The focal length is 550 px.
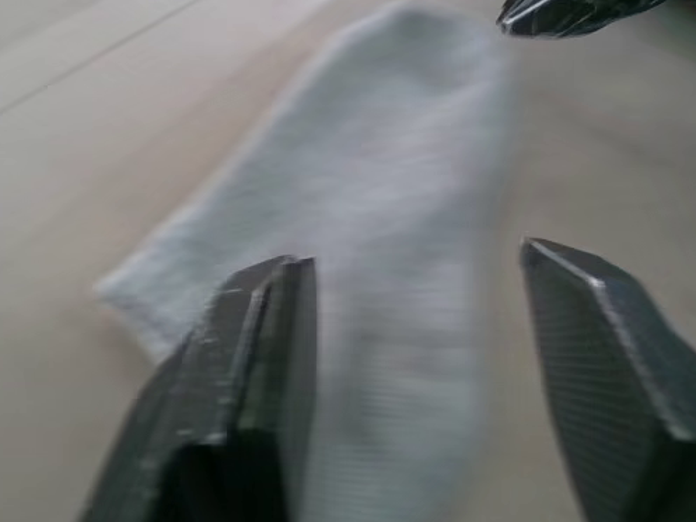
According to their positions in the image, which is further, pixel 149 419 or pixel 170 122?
pixel 170 122

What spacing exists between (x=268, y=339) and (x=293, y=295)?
0.010 meters

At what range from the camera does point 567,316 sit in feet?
0.256

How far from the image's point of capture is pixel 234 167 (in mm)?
171

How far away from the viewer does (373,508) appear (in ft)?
0.356

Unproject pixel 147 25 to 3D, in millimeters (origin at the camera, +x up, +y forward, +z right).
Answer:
(95, 221, -81)

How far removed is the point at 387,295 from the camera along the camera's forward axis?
146 mm

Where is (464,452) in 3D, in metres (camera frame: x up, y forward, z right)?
(-0.041, 0.118, 0.025)

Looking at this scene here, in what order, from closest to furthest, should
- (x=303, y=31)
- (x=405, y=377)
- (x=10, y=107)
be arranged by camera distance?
(x=405, y=377), (x=10, y=107), (x=303, y=31)

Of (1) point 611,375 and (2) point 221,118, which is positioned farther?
(2) point 221,118

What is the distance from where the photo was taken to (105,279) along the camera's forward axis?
14.0cm

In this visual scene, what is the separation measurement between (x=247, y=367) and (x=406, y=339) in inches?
3.16

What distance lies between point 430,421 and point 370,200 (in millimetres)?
73

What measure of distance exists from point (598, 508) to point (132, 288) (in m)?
0.112

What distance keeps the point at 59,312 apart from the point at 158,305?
23 millimetres

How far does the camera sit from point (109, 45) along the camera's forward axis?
0.683 ft

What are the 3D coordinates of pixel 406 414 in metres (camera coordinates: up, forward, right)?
(-0.034, 0.124, 0.013)

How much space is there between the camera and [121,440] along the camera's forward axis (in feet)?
0.196

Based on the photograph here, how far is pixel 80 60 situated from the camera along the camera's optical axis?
0.199 m

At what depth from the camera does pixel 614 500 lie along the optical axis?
0.211 ft

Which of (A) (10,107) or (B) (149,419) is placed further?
(A) (10,107)

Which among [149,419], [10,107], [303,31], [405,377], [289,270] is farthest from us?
[303,31]

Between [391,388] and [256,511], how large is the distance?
69 mm
